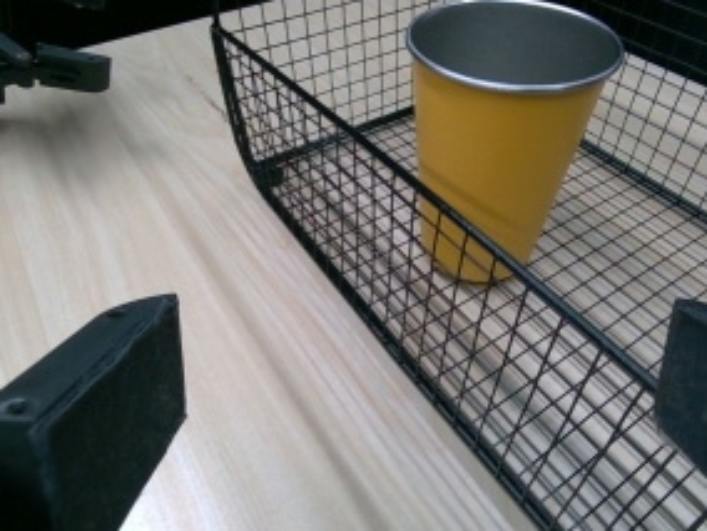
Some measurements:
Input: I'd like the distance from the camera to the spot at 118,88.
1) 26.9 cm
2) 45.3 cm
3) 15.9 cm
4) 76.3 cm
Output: 2
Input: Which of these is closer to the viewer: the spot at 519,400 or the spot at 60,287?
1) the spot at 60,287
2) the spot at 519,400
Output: 2
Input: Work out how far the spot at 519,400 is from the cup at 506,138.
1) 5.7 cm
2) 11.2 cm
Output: 2
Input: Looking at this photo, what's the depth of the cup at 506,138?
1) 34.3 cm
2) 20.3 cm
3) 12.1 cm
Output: 2
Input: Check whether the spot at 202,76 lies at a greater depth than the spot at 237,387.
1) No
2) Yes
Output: 2
